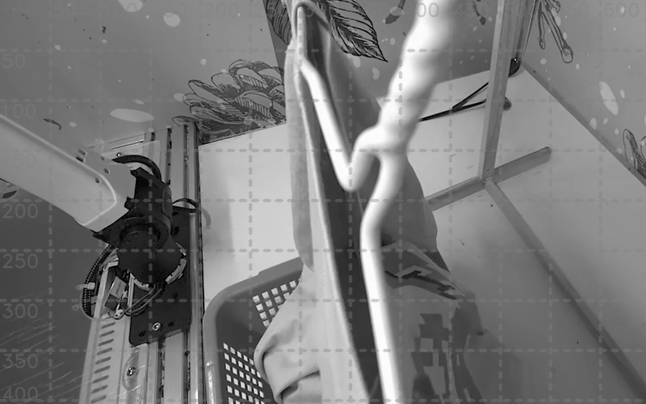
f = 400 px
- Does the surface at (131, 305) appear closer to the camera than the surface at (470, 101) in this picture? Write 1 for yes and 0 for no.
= 1
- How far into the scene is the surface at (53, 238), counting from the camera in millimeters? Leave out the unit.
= 720
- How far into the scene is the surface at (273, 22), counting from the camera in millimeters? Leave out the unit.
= 743
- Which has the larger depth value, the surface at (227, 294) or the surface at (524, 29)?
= surface at (524, 29)
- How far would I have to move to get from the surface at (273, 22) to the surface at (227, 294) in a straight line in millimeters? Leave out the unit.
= 479
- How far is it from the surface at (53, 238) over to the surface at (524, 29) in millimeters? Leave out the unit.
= 965
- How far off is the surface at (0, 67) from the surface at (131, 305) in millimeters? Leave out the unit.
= 431
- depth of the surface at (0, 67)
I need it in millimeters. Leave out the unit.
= 724
